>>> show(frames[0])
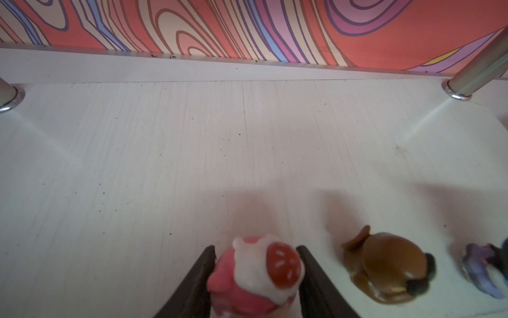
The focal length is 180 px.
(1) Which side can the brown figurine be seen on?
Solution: Right
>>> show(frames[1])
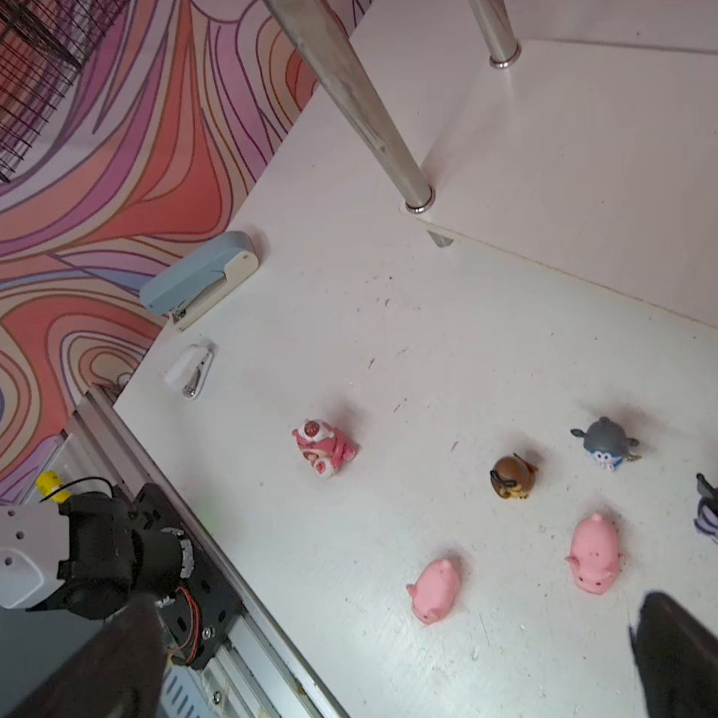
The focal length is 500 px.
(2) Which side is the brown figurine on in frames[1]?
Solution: Right
